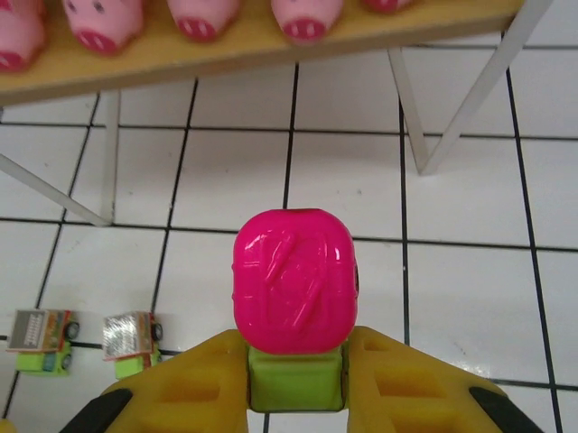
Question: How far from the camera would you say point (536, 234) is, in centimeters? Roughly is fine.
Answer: 28 cm or so.

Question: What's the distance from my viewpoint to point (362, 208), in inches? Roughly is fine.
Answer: About 12 in.

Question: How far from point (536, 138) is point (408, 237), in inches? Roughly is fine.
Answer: Roughly 6 in in a straight line.

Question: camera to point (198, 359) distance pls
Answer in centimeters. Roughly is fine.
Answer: Roughly 7 cm from the viewpoint.

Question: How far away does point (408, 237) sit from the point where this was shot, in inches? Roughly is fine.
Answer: I'd say 11 in.

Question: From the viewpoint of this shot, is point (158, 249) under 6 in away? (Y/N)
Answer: N

